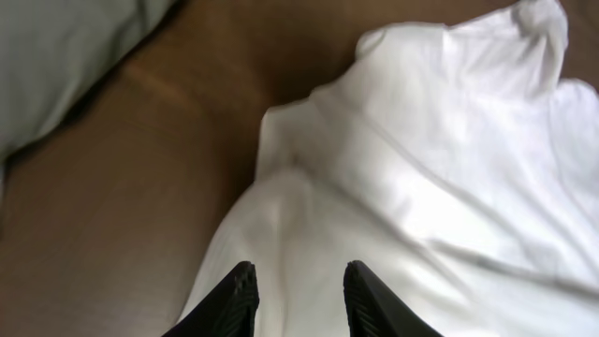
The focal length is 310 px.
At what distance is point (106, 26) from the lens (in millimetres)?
162

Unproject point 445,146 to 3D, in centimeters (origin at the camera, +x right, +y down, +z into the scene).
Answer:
(10.7, -1.7, 22.6)

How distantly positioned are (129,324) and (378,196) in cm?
17.3

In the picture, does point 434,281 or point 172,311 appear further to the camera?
point 434,281

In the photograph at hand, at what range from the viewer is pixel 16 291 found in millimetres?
160

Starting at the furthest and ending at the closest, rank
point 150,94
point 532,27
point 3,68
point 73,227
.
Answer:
point 532,27 → point 150,94 → point 73,227 → point 3,68

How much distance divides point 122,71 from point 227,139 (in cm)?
7.9

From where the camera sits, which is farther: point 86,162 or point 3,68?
point 86,162

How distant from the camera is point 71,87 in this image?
157 millimetres

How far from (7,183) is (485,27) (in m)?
0.362

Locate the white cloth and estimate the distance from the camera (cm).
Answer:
(421, 168), 22.3 cm

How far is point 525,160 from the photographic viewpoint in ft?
0.785

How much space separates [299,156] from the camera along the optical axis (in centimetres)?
21.0

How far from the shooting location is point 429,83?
22.1cm

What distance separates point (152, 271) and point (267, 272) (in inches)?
2.66

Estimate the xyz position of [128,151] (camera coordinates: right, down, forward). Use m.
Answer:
(-0.106, -0.011, 0.184)

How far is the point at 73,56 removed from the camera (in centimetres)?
15.3

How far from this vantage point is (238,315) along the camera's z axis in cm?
7.2
